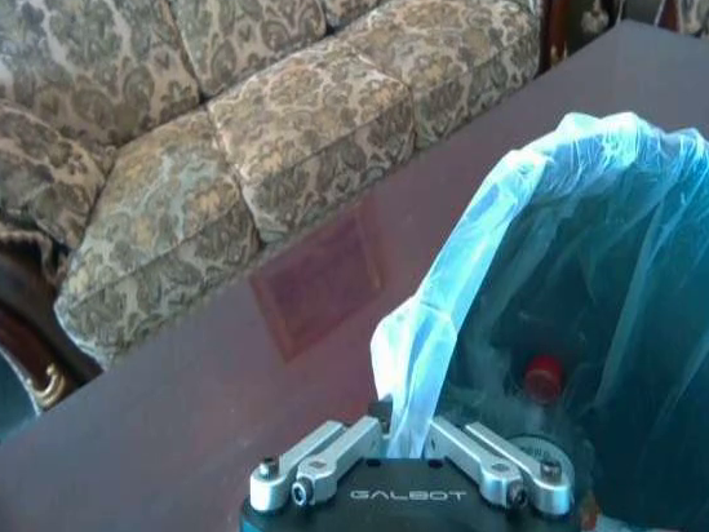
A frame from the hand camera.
Of the point at (402, 341) and the point at (435, 154), the more remote from the camera is the point at (435, 154).
The camera's distance to the point at (31, 198) is greater than its distance to the point at (707, 158) by 908 mm.
The point at (355, 163) appears at a camera distance of 1267 mm.
From the lens, the point at (350, 173) is about 1274 mm away.
The depth at the point at (25, 362) is 1137 mm.
